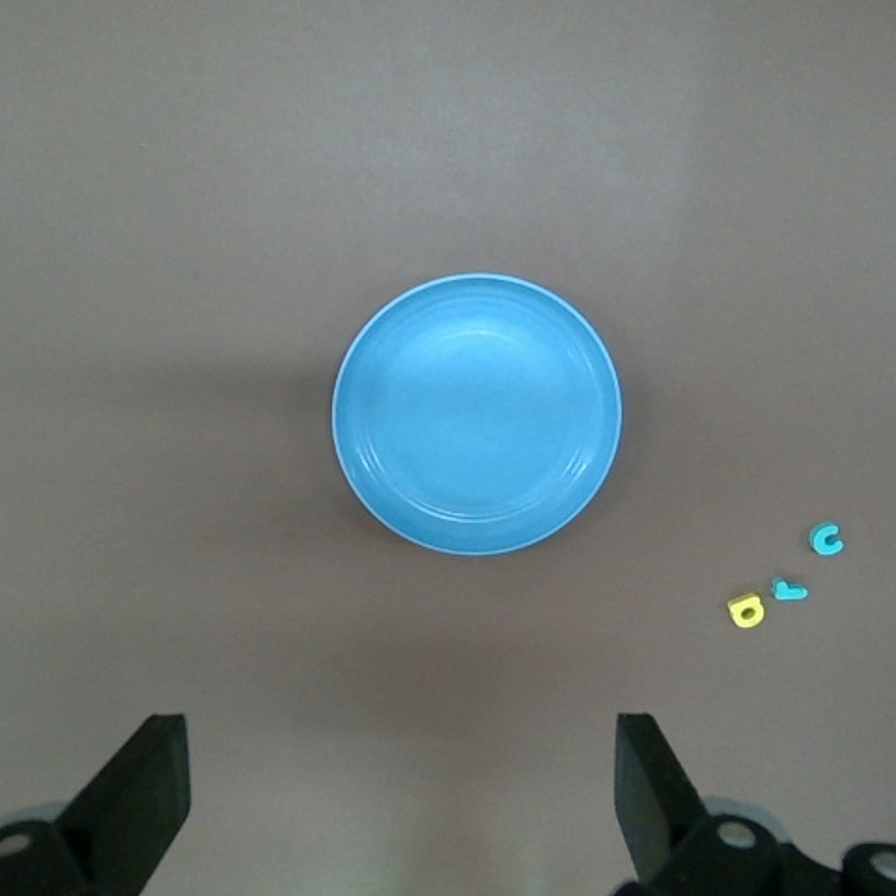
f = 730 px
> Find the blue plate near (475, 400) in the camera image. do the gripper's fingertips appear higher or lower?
Lower.
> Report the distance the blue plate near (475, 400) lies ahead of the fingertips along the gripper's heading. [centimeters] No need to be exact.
36 cm.
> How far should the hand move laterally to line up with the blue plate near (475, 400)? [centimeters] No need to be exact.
3 cm right.
